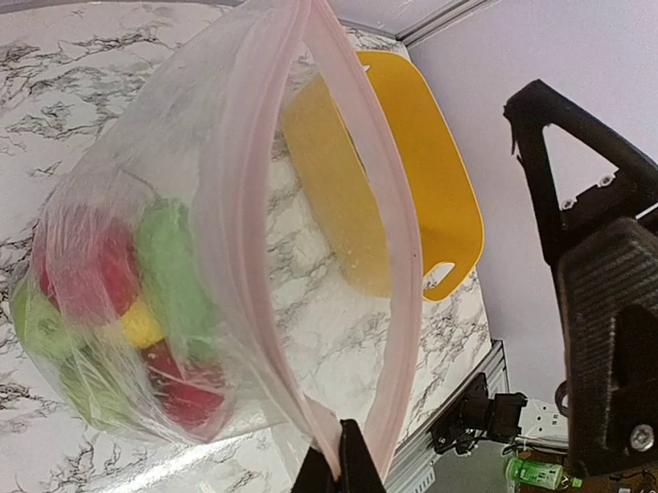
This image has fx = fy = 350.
Please tell me the depth of the spot at pixel (520, 379) as seen from the camera. In cm, please. 71.0 cm
Say how far the spot at pixel (311, 293) is from the spot at pixel (485, 142). In cm, please. 48.8 cm
Which is nearer to the camera, would you say: the spot at pixel (485, 142) or the spot at pixel (311, 293)? the spot at pixel (311, 293)
